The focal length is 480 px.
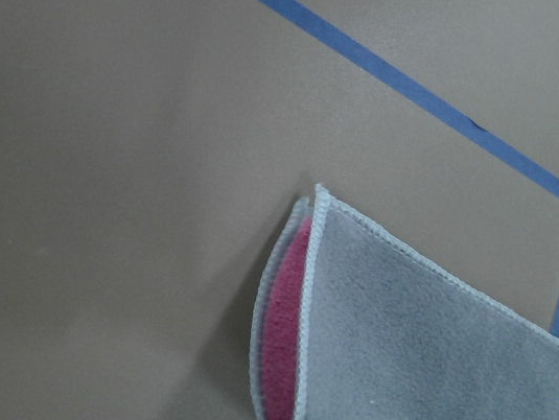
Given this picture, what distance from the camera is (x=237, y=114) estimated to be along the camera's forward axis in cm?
22.4

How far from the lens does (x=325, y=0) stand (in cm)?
24.8

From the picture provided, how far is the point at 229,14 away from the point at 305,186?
0.09 m

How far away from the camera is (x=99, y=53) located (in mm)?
199

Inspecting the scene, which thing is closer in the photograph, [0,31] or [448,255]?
[0,31]

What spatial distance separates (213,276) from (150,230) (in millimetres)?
35

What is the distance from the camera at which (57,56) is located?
192 mm

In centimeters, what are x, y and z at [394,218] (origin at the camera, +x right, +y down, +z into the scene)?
(6.1, 0.5, 26.2)

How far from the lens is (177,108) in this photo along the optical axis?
0.21 meters

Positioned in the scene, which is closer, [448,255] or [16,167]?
[16,167]

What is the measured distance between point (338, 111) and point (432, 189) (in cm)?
7.2

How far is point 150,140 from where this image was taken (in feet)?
0.68

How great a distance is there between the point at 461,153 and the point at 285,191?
0.382 ft

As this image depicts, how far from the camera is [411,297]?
0.24 m

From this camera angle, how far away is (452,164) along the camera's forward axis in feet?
0.93

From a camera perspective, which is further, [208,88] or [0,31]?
[208,88]

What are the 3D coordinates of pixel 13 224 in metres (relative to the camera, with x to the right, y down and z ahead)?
(-0.103, 0.005, 0.184)

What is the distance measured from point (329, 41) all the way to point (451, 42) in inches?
3.22

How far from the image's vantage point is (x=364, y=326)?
0.753 ft

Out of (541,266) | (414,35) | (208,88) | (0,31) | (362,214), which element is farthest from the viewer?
(541,266)

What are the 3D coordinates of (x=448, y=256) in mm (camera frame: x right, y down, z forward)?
(94, 26, 275)

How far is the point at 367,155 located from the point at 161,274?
0.401ft

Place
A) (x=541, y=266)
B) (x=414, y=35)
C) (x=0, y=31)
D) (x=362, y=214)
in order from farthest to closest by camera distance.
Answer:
(x=541, y=266) → (x=414, y=35) → (x=362, y=214) → (x=0, y=31)
